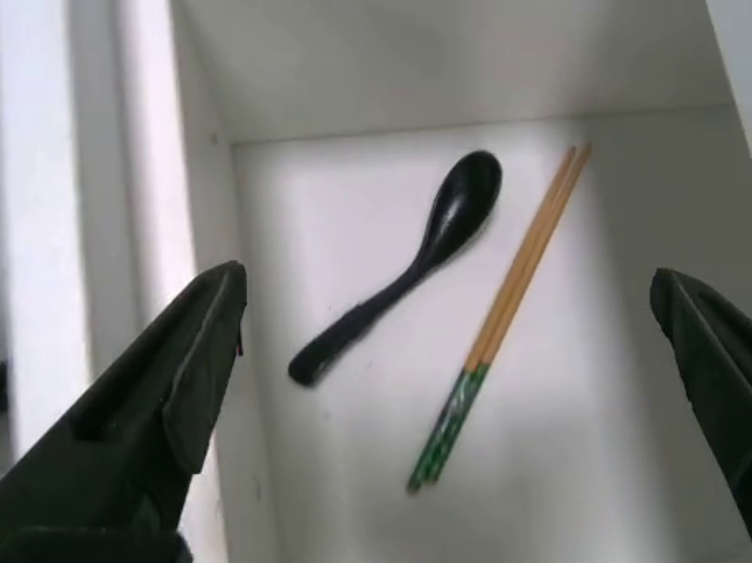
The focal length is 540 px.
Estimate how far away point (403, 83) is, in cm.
28.3
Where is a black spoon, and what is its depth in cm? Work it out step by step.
Position in the image: (468, 195)
Opposite edges: (310, 384), (496, 161)
Size in pixels = √((496 - 310)² + (384 - 161)²) = 290 px
Physical size ≈ 16.5 cm
Depth = focal length · physical size / size in pixels = 540 · 16.5 / 290 = 30.7 cm
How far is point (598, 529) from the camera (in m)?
0.299
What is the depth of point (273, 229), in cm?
31.5
